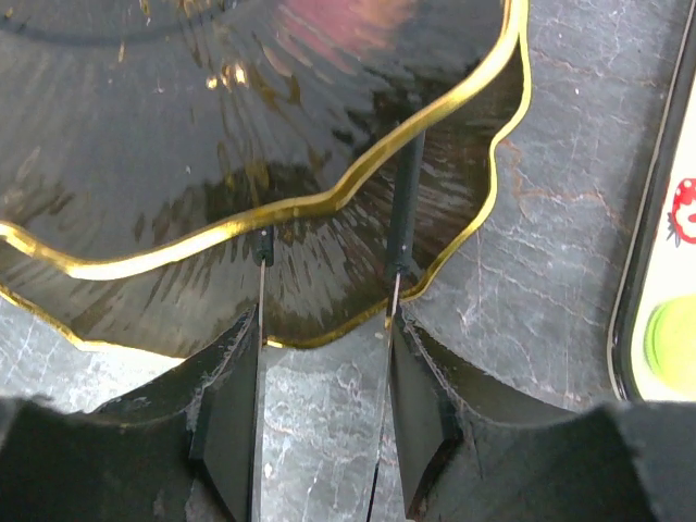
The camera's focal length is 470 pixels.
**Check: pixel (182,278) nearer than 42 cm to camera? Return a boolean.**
True

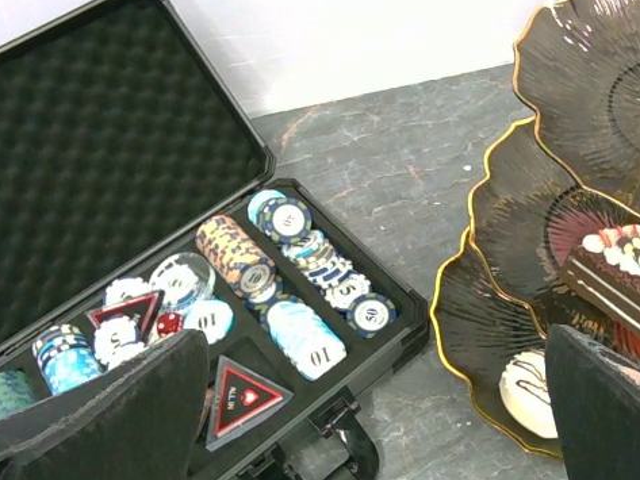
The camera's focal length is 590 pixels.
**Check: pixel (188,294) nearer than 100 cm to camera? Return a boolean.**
True

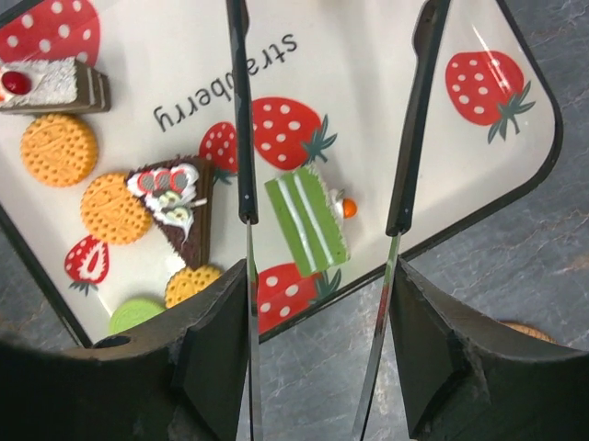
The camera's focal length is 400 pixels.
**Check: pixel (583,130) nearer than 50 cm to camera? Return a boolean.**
True

